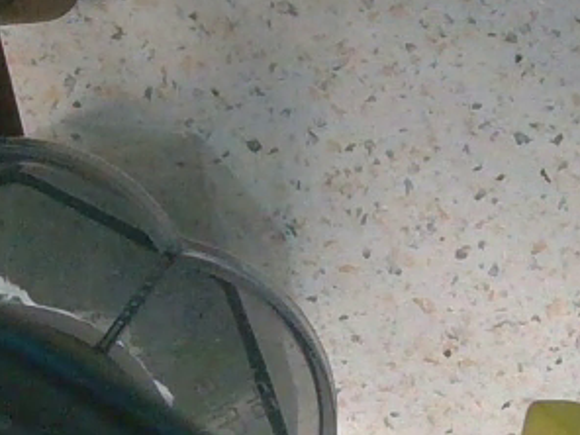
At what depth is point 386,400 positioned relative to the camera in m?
0.215

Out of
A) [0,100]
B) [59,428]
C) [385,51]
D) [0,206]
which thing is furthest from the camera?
[385,51]

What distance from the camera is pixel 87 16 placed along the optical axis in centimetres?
19.4

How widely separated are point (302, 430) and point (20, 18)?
0.097 m

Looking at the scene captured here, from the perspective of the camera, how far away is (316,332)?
0.210 metres

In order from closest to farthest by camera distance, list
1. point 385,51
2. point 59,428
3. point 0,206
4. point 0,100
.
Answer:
point 59,428, point 0,206, point 0,100, point 385,51

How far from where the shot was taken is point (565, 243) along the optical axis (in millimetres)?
211

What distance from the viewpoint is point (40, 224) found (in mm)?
101

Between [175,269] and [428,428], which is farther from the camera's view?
[428,428]

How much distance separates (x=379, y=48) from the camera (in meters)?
0.200

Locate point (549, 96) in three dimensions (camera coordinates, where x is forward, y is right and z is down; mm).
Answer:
(205, 69, -32)

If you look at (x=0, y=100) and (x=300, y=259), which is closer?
(x=0, y=100)

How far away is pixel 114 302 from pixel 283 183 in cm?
10.5

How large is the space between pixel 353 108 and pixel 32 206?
11.7cm

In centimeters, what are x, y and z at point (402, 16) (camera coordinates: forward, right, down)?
(19.9, 2.9, -5.3)

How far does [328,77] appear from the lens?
0.200m

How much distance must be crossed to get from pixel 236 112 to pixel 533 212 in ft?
0.276

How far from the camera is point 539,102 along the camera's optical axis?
0.671ft

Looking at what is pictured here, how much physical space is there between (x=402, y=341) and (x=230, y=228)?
0.056 meters

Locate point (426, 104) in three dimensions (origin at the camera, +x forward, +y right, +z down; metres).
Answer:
(0.203, 0.036, -0.030)

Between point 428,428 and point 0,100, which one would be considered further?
point 428,428

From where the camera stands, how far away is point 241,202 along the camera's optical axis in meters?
0.204

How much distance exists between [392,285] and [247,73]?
69mm
